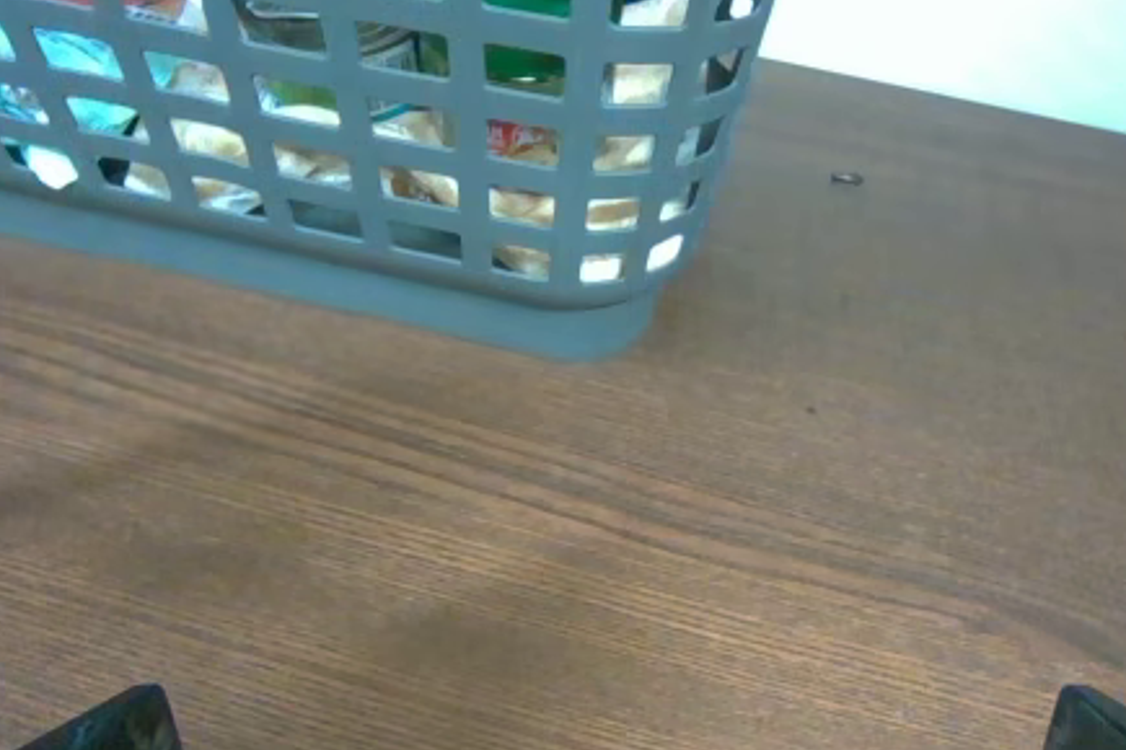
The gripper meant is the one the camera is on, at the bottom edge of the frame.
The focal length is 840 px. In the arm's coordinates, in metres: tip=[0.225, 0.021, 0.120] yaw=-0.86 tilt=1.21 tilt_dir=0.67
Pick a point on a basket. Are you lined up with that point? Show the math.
Basket: at (415, 151)
Spot straight below the gripper: below the image
Offset right in the image ≈ -0.063 m
Offset up in the image ≈ 0.207 m
Image right, in the arm's axes = (cos(yaw), sin(yaw)) = (cos(-0.86), sin(-0.86)) = (0.652, -0.758)
Image up, in the arm's axes = (-sin(yaw), cos(yaw)) = (0.758, 0.652)
Move = offset right · image right + offset up · image up = -0.063 · (0.652, -0.758) + 0.207 · (0.758, 0.652) = (0.116, 0.183) m
New position = tip + move = (0.225, 0.021) + (0.116, 0.183) = (0.341, 0.204) m
Distance to move = √(0.116² + 0.183²) = 0.217 m
Lined up (within 0.02 m)? 0.217 ≥ 0.02, so no
